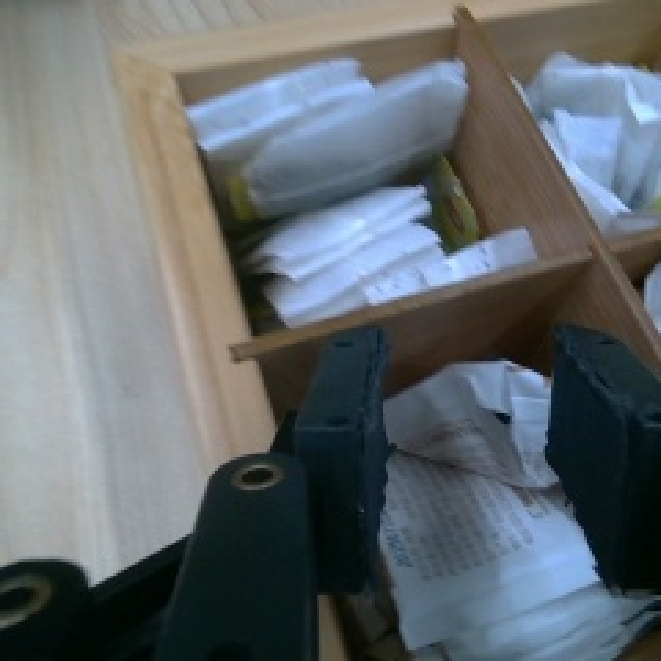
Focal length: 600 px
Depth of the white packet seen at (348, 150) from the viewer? 140 millimeters.
